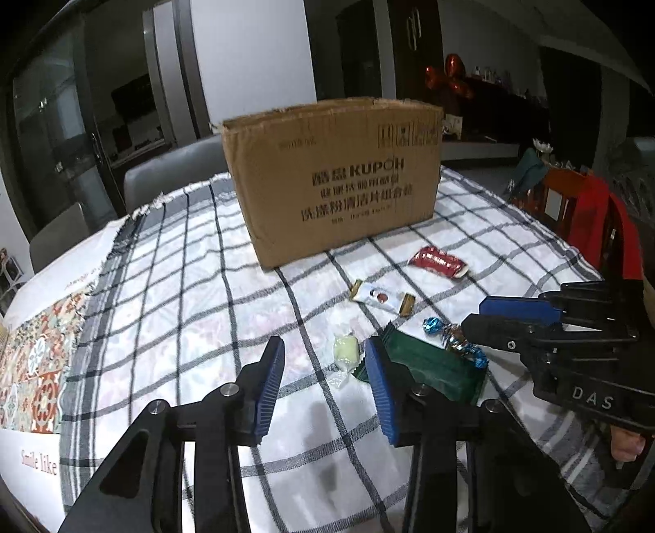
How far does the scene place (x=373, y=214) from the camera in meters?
0.267

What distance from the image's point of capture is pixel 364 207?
0.257 metres

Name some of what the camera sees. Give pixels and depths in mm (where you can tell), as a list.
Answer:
- red chair (581, 213)
- pale green candy (346, 352): 177 mm
- dark green packet (430, 369): 156 mm
- patterned mat (32, 361)
- red packet (438, 262): 229 mm
- open cardboard box (336, 172): 218 mm

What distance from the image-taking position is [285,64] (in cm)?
94.7

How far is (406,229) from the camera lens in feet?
0.978

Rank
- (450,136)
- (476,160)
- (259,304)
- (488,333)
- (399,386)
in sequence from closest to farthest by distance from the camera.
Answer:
1. (399,386)
2. (488,333)
3. (259,304)
4. (450,136)
5. (476,160)

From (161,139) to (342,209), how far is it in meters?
3.278

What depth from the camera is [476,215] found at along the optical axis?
0.314m

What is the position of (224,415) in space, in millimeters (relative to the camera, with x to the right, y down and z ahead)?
(-31, 42, 66)

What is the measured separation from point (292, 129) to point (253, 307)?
0.162 metres

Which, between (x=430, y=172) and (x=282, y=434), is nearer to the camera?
(x=282, y=434)

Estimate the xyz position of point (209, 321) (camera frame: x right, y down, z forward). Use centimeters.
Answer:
(-11.1, 4.1, 22.1)

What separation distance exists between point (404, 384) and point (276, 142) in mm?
190

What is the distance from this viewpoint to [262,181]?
197 mm

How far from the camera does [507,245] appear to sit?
25.7cm

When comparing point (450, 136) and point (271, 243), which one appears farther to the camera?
point (450, 136)

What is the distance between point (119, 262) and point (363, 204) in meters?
0.414

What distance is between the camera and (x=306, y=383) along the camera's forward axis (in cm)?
17.0
